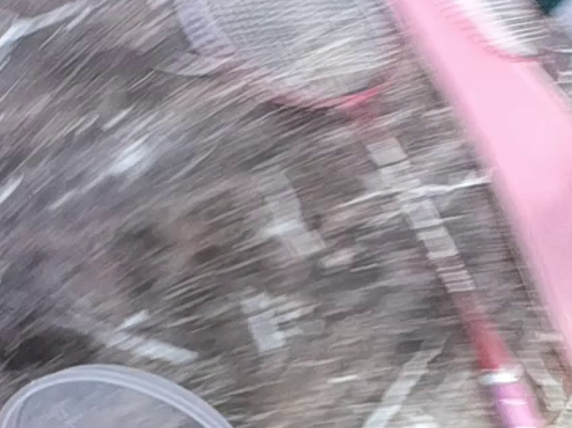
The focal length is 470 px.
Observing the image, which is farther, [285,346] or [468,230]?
[468,230]

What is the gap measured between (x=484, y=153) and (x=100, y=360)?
367mm

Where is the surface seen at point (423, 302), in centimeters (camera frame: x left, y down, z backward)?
(-10.3, 6.5, -33.2)

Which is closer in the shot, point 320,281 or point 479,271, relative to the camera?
point 320,281

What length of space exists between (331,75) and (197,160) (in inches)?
5.77

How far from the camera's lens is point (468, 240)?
1.204 ft

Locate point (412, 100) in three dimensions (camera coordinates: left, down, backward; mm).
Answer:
(-116, -103, -407)

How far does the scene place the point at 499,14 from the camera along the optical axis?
0.527 m

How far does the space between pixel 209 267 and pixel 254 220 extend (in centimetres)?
4.6

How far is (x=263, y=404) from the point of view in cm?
27.1

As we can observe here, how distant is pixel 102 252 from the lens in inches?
10.86

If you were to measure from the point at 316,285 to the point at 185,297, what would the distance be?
89 millimetres

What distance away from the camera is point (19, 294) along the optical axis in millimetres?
250

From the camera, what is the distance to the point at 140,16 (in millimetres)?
354

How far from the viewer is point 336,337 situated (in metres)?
0.302

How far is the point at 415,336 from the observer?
319 millimetres

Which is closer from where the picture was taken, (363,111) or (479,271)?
(479,271)

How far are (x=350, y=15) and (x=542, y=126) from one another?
243 millimetres

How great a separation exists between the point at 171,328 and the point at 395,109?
0.861 ft

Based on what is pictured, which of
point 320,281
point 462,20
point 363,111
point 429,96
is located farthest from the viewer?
point 462,20

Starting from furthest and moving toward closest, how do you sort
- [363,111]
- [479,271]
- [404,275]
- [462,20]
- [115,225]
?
[462,20] → [363,111] → [479,271] → [404,275] → [115,225]

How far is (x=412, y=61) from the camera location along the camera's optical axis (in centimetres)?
42.9

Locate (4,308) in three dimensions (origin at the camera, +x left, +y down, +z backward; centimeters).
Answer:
(17.1, 5.6, -24.3)
